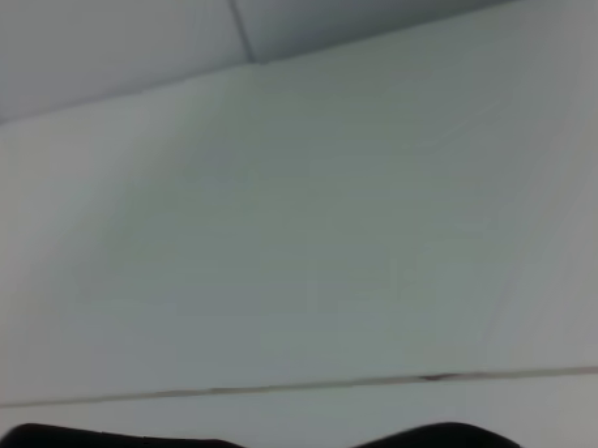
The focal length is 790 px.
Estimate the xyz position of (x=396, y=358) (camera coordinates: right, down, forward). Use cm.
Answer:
(4.6, 6.4, 37.5)

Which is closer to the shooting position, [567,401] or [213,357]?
[567,401]

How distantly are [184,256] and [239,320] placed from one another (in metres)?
0.117

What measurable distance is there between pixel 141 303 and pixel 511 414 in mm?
271

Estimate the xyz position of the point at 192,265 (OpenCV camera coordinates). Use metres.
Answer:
(-0.073, 0.029, 0.539)

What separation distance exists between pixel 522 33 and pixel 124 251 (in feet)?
1.377

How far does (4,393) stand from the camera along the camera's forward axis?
0.468m

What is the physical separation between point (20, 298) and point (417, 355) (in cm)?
33.7

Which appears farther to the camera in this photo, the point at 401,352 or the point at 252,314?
the point at 252,314

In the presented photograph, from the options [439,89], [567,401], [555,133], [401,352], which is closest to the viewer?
[567,401]

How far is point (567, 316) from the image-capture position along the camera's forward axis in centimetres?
36.3

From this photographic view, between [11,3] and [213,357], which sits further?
[11,3]

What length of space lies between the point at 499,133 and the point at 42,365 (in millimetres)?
344

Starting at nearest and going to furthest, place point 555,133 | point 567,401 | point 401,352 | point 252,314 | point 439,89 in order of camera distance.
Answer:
point 567,401
point 401,352
point 252,314
point 555,133
point 439,89

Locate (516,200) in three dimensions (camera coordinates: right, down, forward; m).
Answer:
(0.128, -0.014, 0.473)

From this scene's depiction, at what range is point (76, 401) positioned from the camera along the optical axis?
433mm

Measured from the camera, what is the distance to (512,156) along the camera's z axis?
526 mm

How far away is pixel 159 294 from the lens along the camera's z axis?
1.693ft

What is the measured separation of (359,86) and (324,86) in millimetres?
51

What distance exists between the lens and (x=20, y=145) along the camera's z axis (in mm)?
1012

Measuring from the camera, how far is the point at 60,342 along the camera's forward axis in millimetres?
502

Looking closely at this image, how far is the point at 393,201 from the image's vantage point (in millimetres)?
523

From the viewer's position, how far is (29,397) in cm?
45.4
